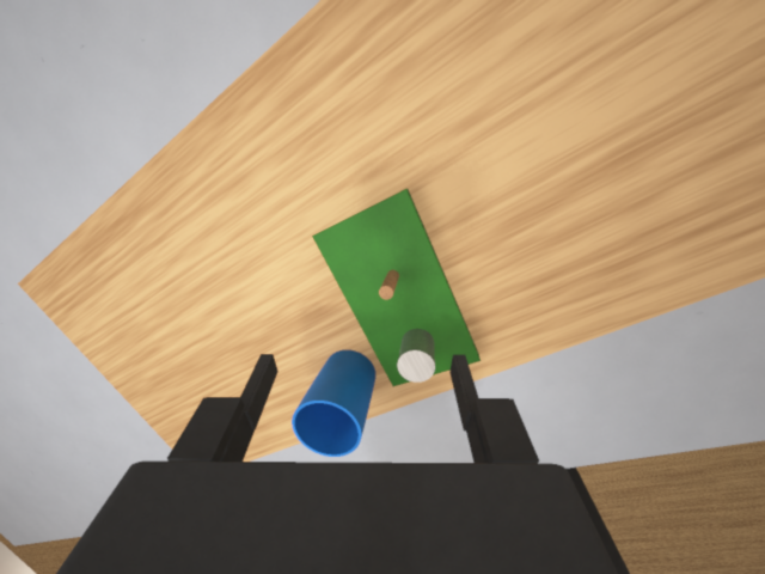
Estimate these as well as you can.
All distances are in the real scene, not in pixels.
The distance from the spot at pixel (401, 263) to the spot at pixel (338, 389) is 9.0cm.
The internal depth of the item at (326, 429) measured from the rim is 5.3cm.
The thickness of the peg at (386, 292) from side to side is 0.8cm.
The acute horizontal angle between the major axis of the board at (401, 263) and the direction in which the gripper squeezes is 64 deg.
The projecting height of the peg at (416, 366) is 2.8cm.
